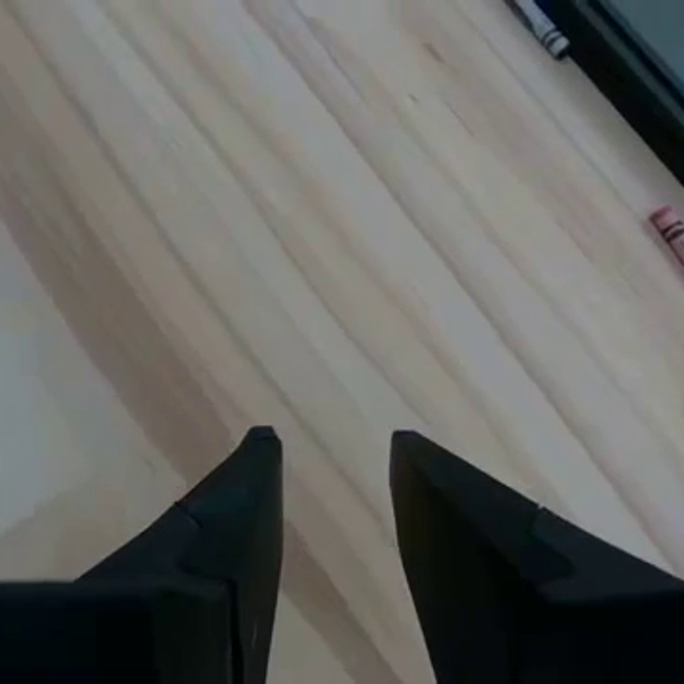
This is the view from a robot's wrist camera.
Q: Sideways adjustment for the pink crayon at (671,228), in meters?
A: right by 0.165 m
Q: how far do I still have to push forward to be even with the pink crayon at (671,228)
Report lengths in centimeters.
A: 18.6 cm
